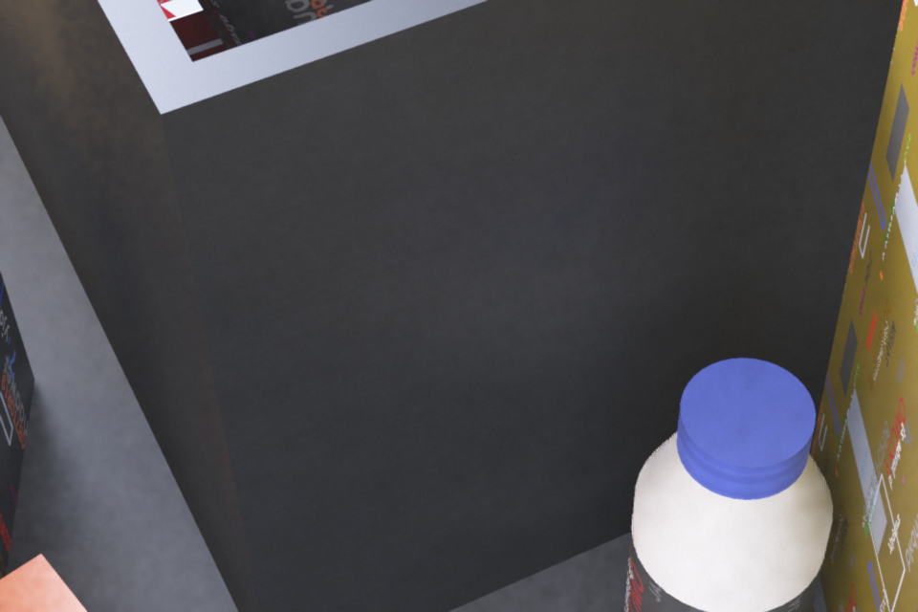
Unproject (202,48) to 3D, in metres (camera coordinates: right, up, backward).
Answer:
(-0.075, 0.075, -0.568)

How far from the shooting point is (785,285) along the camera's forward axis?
0.501 metres

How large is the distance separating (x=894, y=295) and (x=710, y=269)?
7.5cm

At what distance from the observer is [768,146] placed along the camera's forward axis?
454mm

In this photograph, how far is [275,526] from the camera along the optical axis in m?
0.474

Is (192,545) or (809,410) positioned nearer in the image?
(809,410)

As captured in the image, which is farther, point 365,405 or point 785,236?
point 785,236

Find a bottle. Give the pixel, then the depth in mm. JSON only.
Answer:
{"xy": [732, 499], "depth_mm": 439}

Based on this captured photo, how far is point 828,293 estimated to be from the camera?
1.685 feet

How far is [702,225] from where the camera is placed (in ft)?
1.525

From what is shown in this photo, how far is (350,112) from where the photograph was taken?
382 mm

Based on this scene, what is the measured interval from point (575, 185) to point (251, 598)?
0.485 feet

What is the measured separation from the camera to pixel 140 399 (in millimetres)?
583

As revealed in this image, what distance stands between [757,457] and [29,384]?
0.253 metres

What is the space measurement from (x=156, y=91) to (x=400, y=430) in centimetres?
13.3

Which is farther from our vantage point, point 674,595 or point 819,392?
point 819,392

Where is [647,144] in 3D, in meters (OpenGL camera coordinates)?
(0.042, 0.036, -0.433)

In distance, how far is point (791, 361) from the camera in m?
0.531
